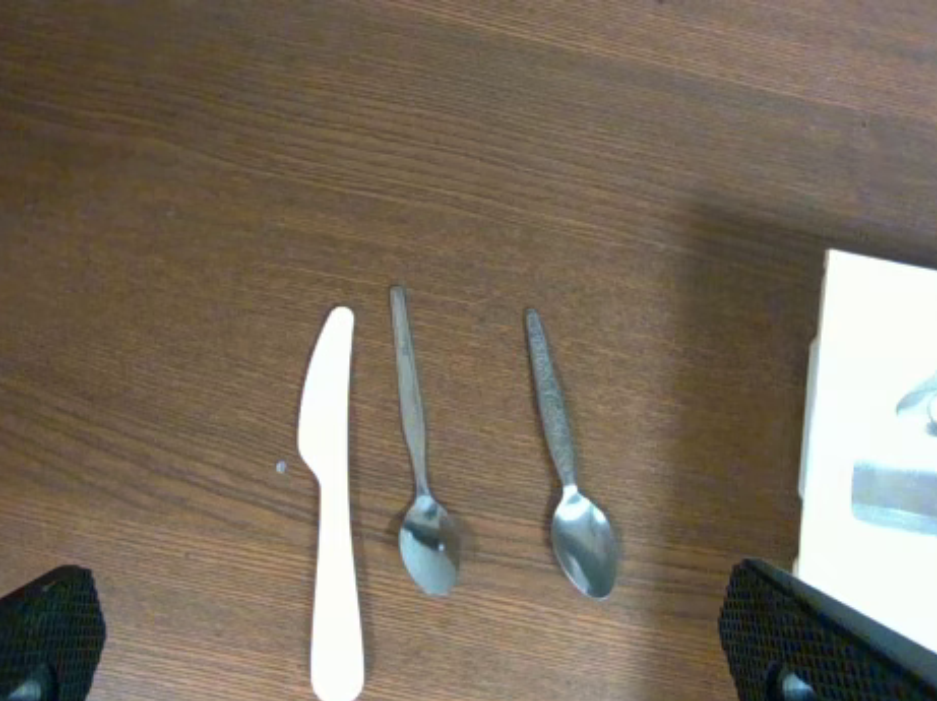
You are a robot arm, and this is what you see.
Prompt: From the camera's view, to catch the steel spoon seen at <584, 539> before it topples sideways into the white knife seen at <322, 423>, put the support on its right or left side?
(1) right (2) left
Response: (2)

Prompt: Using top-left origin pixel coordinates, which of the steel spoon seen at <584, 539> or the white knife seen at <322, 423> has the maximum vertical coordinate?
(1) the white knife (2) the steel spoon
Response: (2)

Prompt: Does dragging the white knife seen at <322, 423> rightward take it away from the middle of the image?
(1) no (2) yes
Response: (1)

